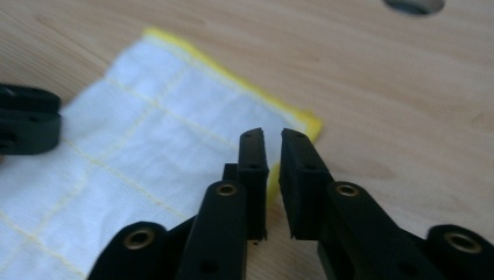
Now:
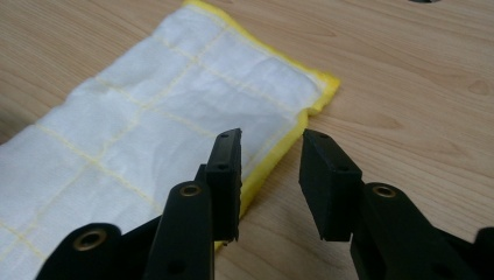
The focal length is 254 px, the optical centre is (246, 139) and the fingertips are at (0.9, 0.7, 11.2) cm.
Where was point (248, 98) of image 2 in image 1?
[214, 151]
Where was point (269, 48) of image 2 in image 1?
[242, 82]
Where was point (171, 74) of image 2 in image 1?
[127, 121]
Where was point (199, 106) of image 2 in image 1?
[156, 163]
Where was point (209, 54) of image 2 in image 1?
[171, 95]
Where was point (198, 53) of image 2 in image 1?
[159, 94]
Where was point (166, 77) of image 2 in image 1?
[121, 126]
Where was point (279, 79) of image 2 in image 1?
[252, 124]
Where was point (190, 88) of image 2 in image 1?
[149, 137]
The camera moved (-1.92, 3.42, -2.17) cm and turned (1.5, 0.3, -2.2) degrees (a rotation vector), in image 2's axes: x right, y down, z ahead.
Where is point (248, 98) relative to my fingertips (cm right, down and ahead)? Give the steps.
Same point in image 1: (214, 151)
Lens distortion: small
Corrected for the turn = (214, 151) rotated by (-1.5, -0.3, 2.2) degrees = (212, 156)
Disparity in y = 156 - 98 = 58 px
Pixels from centre = 156 - 139 = 17 px
Depth = (focal length · move down - pixels from centre · move ahead) / disparity = (254 · 3.42 - 17 · (-2.17)) / 58 = (868.68 - (-36.89)) / 58 = 905.57 / 58 = 15.6 cm
Right of the camera = (x - centre x) · depth / focal length = (248 - 246) · 15.6 / 254 = 0.1 cm
Down from the camera = (y - centre y) · depth / focal length = (98 - 139) · 15.6 / 254 = -2.5 cm
Offset = (right, down, depth) - fingertips = (0.1, -2.5, 15.6) - (0.9, 0.7, 11.2) = (-0.8, -3.2, 4.4) cm
Between the fingers? no
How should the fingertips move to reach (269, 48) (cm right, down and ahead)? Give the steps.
Same point in image 1: (242, 82)
Lens distortion: small
Corrected for the turn = (242, 82) rotated by (-1.5, -0.3, 2.2) degrees = (243, 89)
Disparity in y = 89 - 48 = 41 px
Pixels from centre = 89 - 139 = -50 px
Depth = (focal length · move down - pixels from centre · move ahead) / disparity = (254 · 3.42 - (-50) · (-2.17)) / 41 = (868.68 - 108.5) / 41 = 760.18 / 41 = 18.5 cm
Right of the camera = (x - centre x) · depth / focal length = (269 - 246) · 18.5 / 254 = 1.7 cm
Down from the camera = (y - centre y) · depth / focal length = (48 - 139) · 18.5 / 254 = -6.6 cm
Offset = (right, down, depth) - fingertips = (1.7, -6.6, 18.5) - (0.9, 0.7, 11.2) = (0.8, -7.3, 7.3) cm
Between the fingers? no
